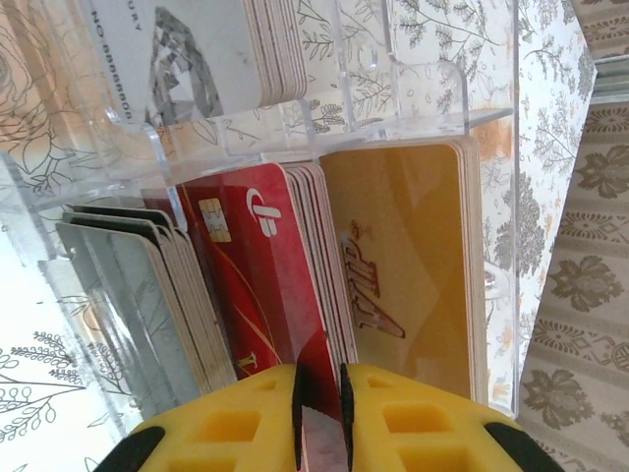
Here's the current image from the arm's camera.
Question: Give the depth of the spot at pixel (x=550, y=373) relative to the camera. (in inches) Reply in plain English.
Answer: From the lens, the spot at pixel (x=550, y=373) is about 17.9 in away.

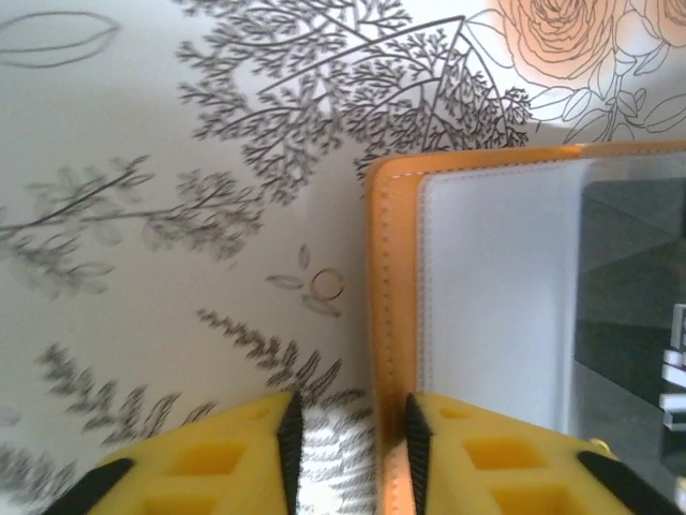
Question: Give the depth of the spot at pixel (x=256, y=482) relative to the camera. (in inches) Reply in plain English.
Answer: From the lens, the spot at pixel (x=256, y=482) is about 2.3 in away.

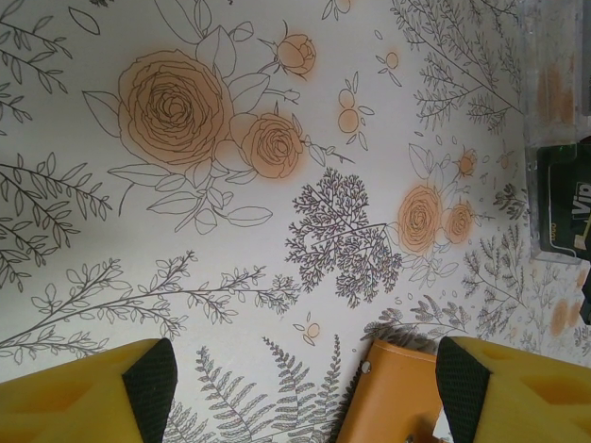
Question: Give the depth of the spot at pixel (x=531, y=45) relative to the camera. (in inches) Reply in plain English.
Answer: From the lens, the spot at pixel (x=531, y=45) is about 10.2 in away.

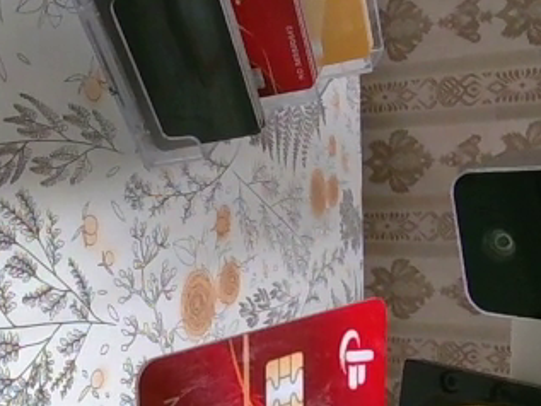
Question: Give the depth of the spot at pixel (x=528, y=52) relative to the camera. (in inches) Reply in plain English.
Answer: From the lens, the spot at pixel (x=528, y=52) is about 27.1 in away.

